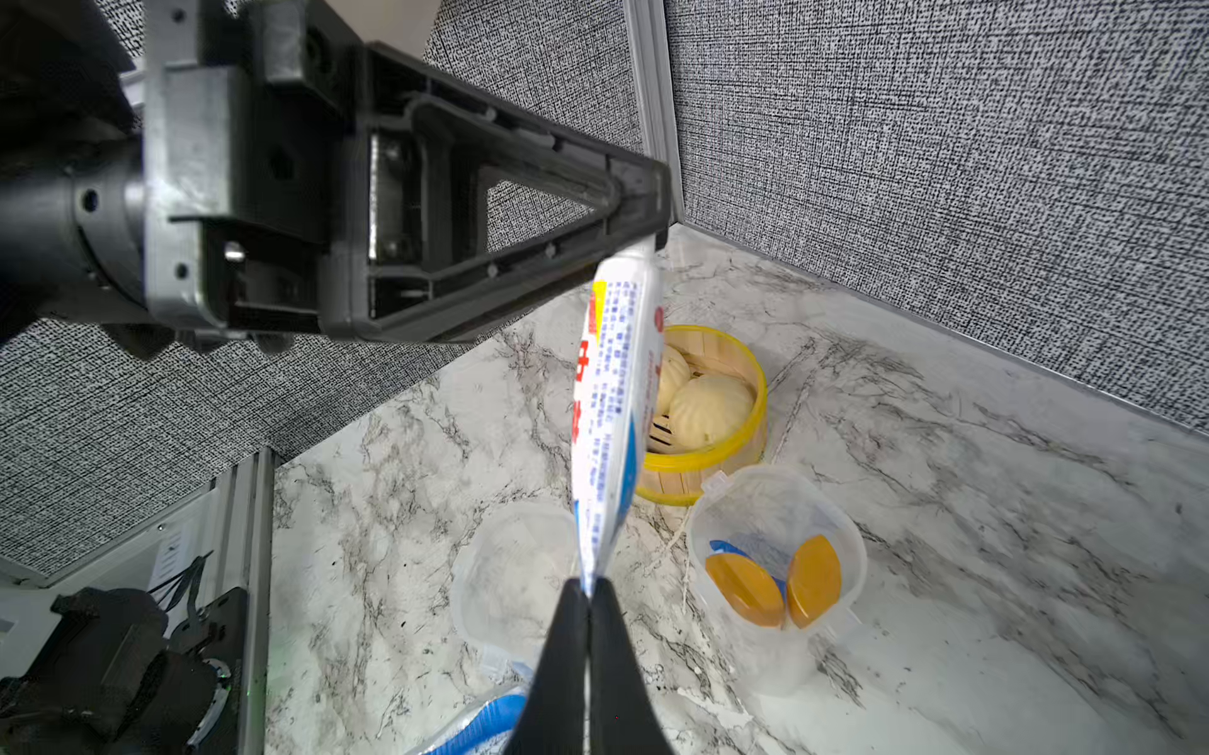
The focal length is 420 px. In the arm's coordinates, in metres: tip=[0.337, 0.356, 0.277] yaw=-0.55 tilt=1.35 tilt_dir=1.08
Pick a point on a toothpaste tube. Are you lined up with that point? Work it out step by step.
Toothpaste tube: at (623, 328)
Spot straight below the gripper: (592, 607)
Offset right in the image ≈ 0.017 m
Offset up in the image ≈ 0.041 m
Image right, in the arm's axes = (cos(yaw), sin(yaw)) = (cos(-0.55), sin(-0.55)) = (0.853, -0.523)
Image up, in the arm's axes = (-sin(yaw), cos(yaw)) = (0.523, 0.853)
Move = offset right × image right + offset up × image up = 0.017 × (0.853, -0.523) + 0.041 × (0.523, 0.853) = (0.036, 0.026) m
Goal = tip + move = (0.337, 0.356) + (0.036, 0.026) = (0.373, 0.382) m
Distance to move = √(0.036² + 0.026²) = 0.044 m
Lined up (within 0.02 m)? 0.044 ≥ 0.02, so no
